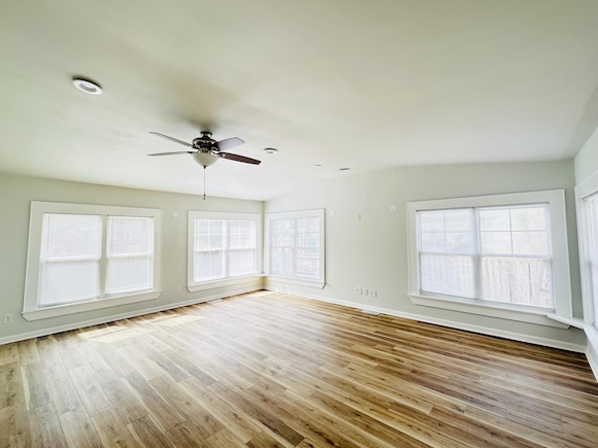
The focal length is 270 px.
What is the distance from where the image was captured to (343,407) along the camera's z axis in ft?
7.91

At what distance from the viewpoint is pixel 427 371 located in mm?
2985

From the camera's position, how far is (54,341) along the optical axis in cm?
400

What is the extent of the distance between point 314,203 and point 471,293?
11.3ft

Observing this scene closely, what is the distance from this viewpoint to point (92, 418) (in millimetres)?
2320

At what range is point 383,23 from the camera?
4.51 feet

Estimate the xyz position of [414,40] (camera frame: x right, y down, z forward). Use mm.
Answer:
(659, -1043, 1491)

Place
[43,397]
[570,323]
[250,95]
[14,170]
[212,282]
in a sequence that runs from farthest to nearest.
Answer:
[212,282] > [14,170] > [570,323] > [43,397] > [250,95]

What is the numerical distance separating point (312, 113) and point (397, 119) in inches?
33.3

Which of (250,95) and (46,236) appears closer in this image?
(250,95)

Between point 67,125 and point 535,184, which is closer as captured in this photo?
point 67,125

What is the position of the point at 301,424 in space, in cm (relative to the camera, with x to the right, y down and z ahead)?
(2, 162, 221)

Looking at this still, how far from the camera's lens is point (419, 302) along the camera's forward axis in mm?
4610

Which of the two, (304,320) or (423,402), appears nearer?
(423,402)

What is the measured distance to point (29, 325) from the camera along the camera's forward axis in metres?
4.12

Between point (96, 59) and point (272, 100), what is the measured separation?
1.21 meters

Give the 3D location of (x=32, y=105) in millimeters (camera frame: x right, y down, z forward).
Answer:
(-2253, -1006, 2264)

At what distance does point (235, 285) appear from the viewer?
679 centimetres

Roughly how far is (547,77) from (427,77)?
2.46ft

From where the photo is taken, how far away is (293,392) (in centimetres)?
265

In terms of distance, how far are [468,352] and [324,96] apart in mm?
3514

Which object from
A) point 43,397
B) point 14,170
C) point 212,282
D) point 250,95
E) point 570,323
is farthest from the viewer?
point 212,282

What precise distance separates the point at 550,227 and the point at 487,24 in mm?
3411
